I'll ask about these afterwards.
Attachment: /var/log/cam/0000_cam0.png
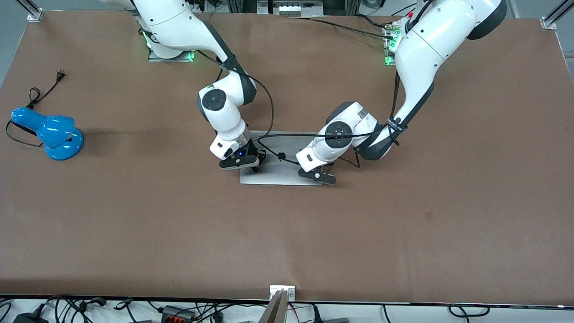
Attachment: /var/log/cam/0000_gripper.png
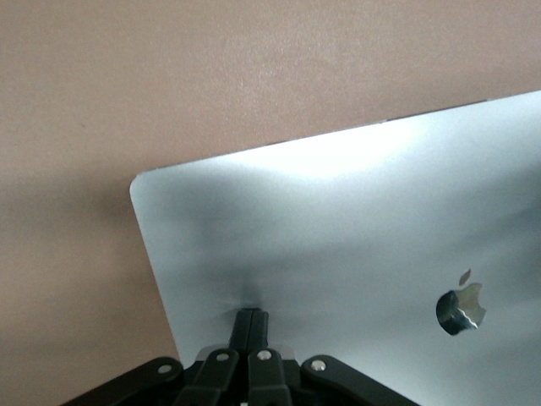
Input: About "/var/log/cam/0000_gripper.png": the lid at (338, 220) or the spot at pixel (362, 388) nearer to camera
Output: The closer one is the spot at pixel (362, 388).
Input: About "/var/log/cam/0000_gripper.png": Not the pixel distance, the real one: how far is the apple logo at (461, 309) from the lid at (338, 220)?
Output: About 0.094 m.
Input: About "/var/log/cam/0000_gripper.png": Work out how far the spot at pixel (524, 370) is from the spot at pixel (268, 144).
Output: 0.211 m or so.
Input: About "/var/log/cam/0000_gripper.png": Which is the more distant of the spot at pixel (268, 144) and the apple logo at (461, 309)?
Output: Farther: the apple logo at (461, 309)
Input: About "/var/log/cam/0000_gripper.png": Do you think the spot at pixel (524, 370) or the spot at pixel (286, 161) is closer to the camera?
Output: the spot at pixel (286, 161)
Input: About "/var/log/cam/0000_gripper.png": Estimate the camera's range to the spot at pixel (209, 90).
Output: I'd estimate 0.151 m.
